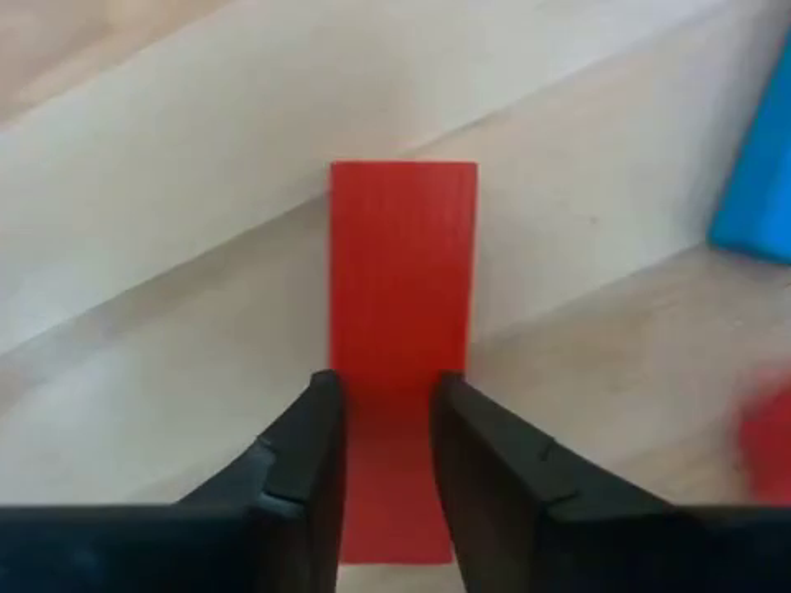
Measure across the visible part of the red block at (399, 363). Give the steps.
Actual size ≈ 2.6 cm
Edge pixels: (328, 363), (463, 363)
Size in pixels = 463 - 328 = 135 px
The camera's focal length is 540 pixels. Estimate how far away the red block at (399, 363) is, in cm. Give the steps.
Distance from the camera = focal length × actual size / size in pixels = 540 × 2.6 / 135 = 10.4 cm
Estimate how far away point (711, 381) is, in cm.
12.9
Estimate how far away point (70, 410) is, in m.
0.131
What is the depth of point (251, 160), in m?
0.118
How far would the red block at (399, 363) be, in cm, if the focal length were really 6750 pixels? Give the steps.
Distance from the camera = focal length × actual size / size in pixels = 6750 × 2.6 / 135 = 130.0 cm
